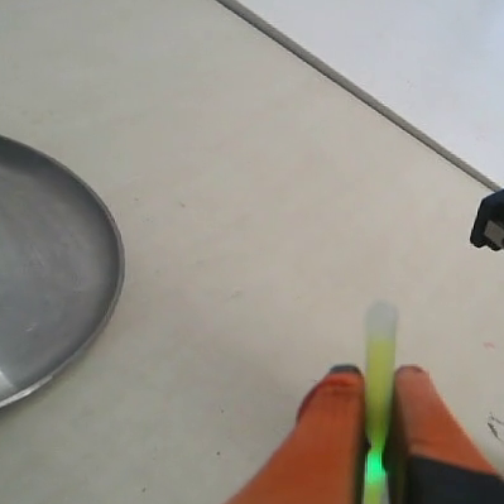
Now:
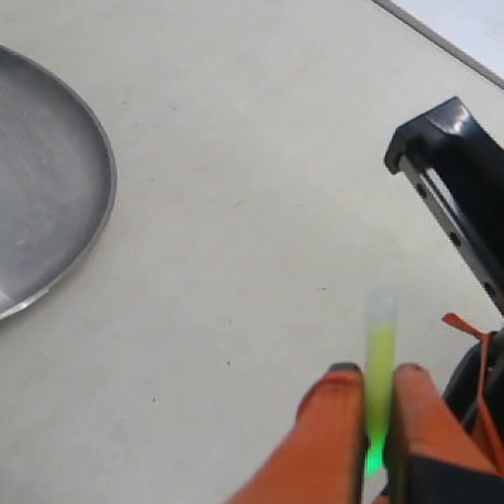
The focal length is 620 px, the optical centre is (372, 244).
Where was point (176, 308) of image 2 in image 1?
[172, 397]
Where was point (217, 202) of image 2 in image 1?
[218, 294]
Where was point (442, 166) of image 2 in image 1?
moved
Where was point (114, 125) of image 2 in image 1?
[125, 220]
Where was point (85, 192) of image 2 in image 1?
[94, 283]
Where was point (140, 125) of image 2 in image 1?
[150, 220]
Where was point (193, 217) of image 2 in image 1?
[194, 308]
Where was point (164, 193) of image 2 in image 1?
[168, 285]
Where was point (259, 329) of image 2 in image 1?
[252, 419]
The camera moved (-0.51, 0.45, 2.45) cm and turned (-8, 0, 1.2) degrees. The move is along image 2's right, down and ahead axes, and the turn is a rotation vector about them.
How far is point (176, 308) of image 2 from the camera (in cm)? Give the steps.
Same point in image 1: (172, 397)
Lens distortion: small
With the camera's turn undone = (172, 397) rotated by (8, 0, -1.2) degrees = (179, 312)
Disparity in y = 312 - 308 = 4 px, too small to triangulate
Depth by eye ~ 40.8 cm
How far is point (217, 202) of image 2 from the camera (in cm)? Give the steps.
Same point in image 1: (218, 294)
Lens distortion: small
With the camera's turn undone = (218, 294) rotated by (8, 0, -1.2) degrees = (218, 210)
Disparity in y = 210 - 202 = 8 px, too small to triangulate
Depth by eye ~ 47.2 cm
